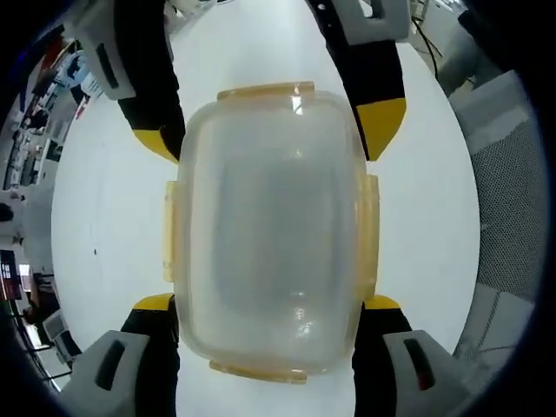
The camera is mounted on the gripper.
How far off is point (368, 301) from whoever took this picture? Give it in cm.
7.8 centimeters

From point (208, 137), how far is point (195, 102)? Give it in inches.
5.2 inches

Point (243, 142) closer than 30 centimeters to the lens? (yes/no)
Yes

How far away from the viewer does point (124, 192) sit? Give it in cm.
20.2 centimeters

